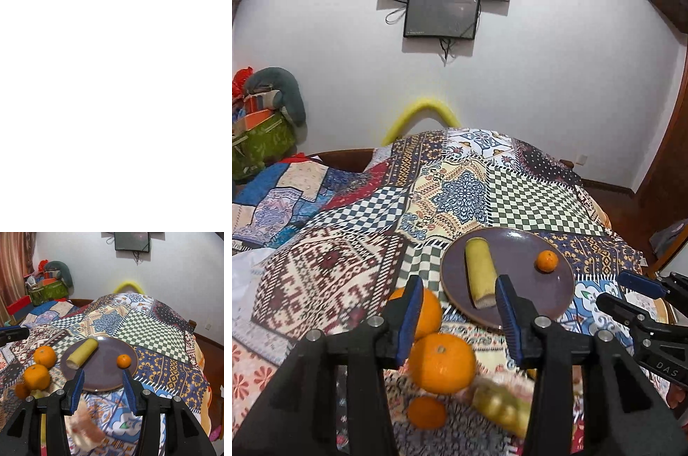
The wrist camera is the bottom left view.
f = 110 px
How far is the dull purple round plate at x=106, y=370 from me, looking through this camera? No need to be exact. ~24 centimetres
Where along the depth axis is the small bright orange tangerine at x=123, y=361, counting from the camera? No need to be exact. ~24 centimetres
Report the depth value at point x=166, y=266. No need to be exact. ~85 centimetres
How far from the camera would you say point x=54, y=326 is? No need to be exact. ~41 centimetres
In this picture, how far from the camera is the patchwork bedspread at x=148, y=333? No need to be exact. ~36 centimetres
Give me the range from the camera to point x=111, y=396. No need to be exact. ~19 centimetres
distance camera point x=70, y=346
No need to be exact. ~29 centimetres
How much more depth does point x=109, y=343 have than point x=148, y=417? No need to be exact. ~26 centimetres
